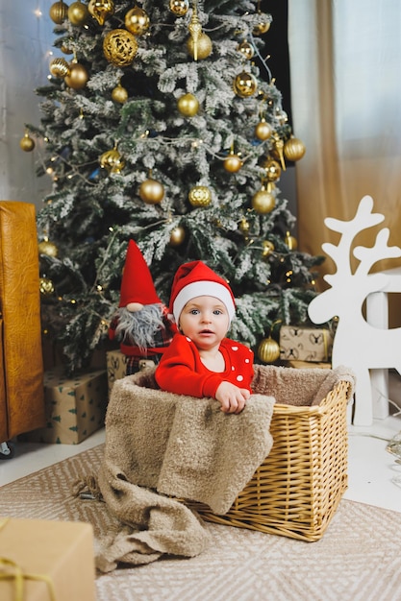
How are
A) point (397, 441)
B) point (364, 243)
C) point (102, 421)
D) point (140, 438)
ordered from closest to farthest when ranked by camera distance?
point (140, 438) < point (397, 441) < point (102, 421) < point (364, 243)

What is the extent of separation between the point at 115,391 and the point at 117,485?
20 cm

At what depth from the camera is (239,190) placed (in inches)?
85.8

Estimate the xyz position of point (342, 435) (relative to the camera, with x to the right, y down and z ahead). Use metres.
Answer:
(0.34, 0.32, 1.35)

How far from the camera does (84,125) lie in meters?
2.00

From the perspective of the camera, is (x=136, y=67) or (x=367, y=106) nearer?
(x=136, y=67)

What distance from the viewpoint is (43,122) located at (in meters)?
2.17

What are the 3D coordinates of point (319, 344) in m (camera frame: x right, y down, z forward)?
(0.39, 0.14, 1.89)

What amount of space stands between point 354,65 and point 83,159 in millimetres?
1156

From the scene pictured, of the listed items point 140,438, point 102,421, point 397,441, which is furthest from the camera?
point 102,421

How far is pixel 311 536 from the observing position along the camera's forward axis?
45.1 inches

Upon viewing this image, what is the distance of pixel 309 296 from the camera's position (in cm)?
200

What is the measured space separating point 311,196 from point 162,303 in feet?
3.19

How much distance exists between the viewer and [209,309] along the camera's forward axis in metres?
1.40

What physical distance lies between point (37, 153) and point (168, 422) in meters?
1.80

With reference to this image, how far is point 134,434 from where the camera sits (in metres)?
1.27

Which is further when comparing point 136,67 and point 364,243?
point 364,243

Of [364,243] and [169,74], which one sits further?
[364,243]

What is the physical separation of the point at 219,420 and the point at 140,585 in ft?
1.07

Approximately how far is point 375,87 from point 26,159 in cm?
152

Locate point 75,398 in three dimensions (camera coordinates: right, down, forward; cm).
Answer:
(-39, 31, 180)

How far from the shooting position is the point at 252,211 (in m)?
2.07

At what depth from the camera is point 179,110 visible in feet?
6.13
